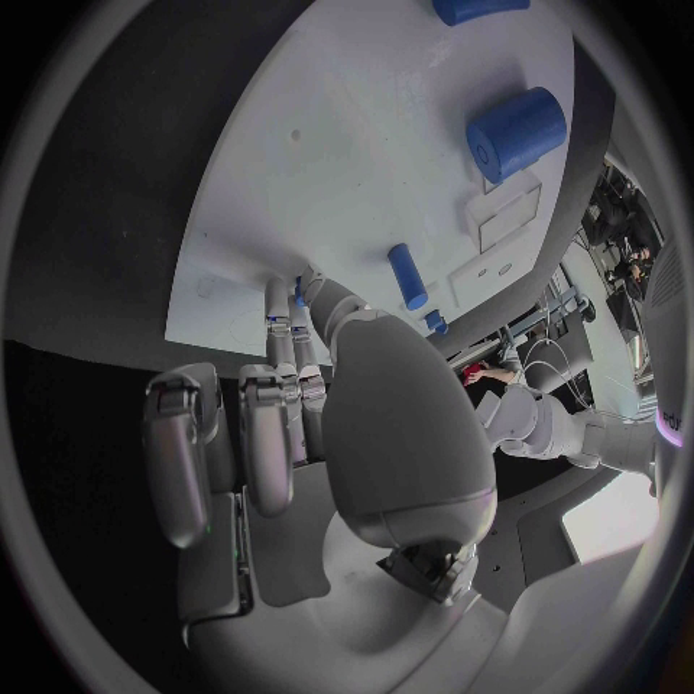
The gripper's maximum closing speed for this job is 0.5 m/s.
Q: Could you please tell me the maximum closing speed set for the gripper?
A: 0.5 m/s
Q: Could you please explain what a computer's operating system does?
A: It manages the computer's hardware and lets other programs run.
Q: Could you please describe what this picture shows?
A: A grey robotic hand reaches over a white table holding several blue cylindrical objects and a pale block with holes, with cables and equipment in the background.
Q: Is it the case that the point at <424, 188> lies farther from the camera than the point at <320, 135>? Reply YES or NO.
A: YES
